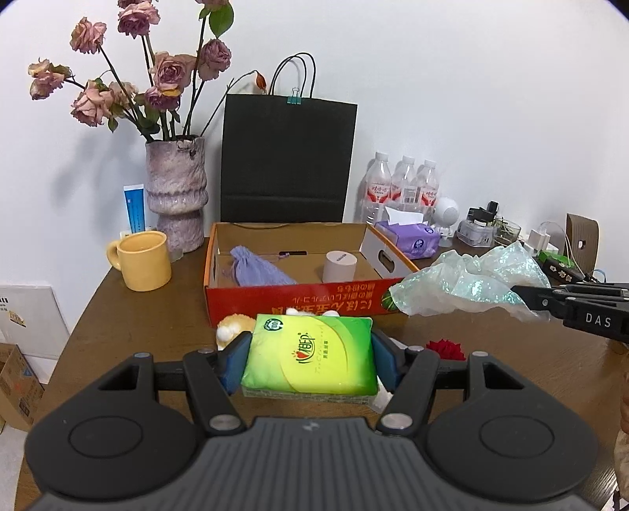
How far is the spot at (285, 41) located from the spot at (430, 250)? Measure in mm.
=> About 598 mm, straight-line.
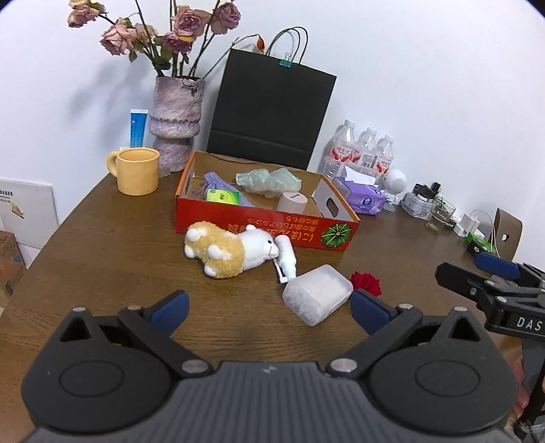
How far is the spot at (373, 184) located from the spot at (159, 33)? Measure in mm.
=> About 733 mm, straight-line.
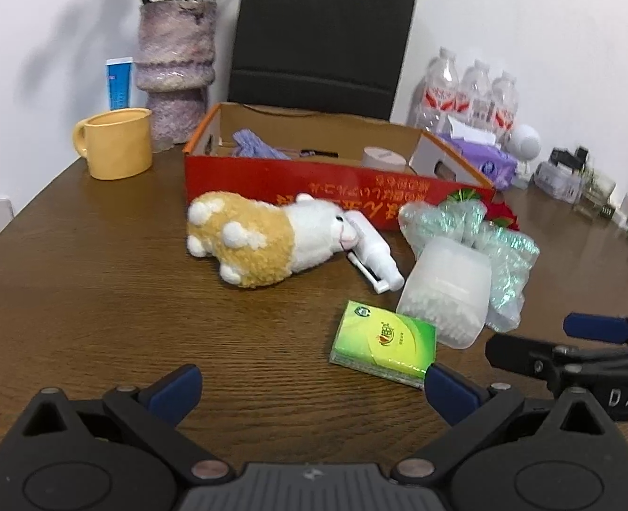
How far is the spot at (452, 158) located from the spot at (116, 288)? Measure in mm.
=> About 430 mm, straight-line.
